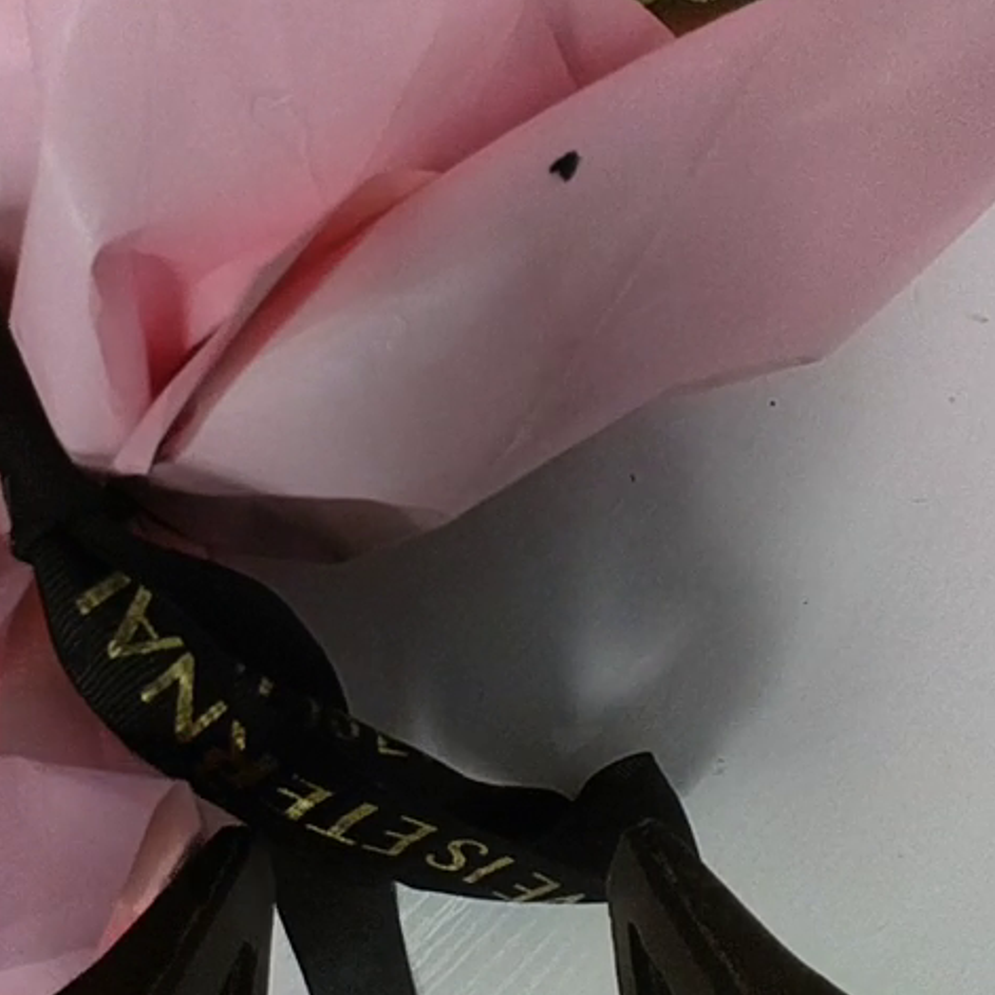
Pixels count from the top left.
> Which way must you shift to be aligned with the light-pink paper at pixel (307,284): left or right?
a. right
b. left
b
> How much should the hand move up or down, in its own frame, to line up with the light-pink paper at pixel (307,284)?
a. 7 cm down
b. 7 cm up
b
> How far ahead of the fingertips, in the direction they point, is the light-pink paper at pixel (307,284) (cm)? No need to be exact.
2 cm
